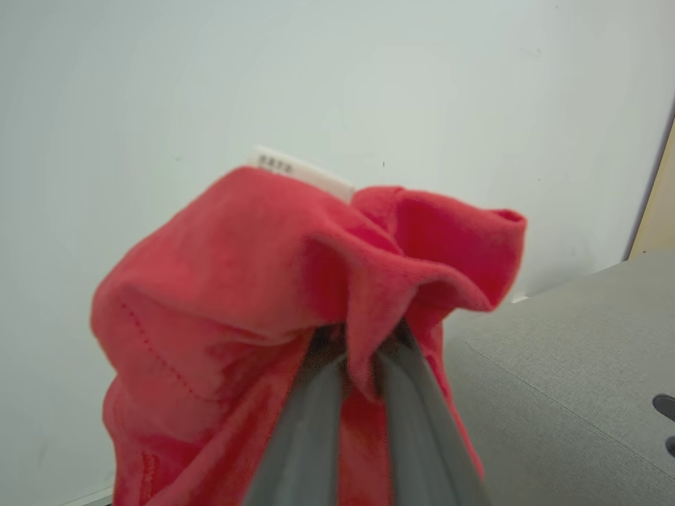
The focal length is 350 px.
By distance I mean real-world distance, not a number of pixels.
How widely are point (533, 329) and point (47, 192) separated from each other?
0.747 metres

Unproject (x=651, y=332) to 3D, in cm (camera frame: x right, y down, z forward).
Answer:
(53.3, 13.5, 54.6)

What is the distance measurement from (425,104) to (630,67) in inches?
33.83

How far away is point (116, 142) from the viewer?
462 mm

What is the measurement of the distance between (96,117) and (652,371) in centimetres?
83.1

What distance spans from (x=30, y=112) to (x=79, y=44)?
0.098 m

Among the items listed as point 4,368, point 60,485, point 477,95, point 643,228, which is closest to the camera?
point 4,368

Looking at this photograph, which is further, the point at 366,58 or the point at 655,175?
the point at 655,175

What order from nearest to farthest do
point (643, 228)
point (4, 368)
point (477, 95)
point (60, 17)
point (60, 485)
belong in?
point (60, 17), point (4, 368), point (60, 485), point (477, 95), point (643, 228)

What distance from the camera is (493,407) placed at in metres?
0.522

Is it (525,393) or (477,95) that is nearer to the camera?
(525,393)

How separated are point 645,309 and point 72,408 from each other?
1008 mm

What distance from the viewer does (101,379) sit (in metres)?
0.535

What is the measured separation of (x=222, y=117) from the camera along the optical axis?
51.7cm

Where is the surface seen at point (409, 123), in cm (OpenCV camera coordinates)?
(14.2, -25.2, 68.4)

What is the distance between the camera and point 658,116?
1231mm

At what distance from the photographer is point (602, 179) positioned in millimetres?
1154

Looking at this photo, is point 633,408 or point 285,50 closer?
point 633,408

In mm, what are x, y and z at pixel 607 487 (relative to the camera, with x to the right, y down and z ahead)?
(331, 288, 385)

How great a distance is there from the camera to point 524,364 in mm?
523

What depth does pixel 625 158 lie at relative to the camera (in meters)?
1.197

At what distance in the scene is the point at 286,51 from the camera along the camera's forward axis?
20.92 inches

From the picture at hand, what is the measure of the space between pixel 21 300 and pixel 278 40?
50.1cm
